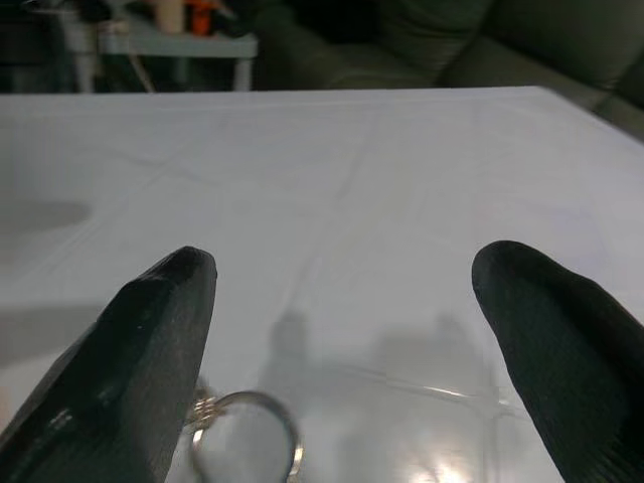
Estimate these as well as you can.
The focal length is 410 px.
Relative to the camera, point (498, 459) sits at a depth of 170 millimetres.
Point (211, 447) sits 144 millimetres from the camera.
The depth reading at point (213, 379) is 161 millimetres.
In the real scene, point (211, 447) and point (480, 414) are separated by 118 millimetres, point to point.
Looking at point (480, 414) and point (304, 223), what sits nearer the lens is point (480, 414).
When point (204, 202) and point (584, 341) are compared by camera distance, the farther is point (204, 202).
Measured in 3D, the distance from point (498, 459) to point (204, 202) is 191 millimetres.
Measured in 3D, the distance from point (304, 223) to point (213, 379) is 109 millimetres.
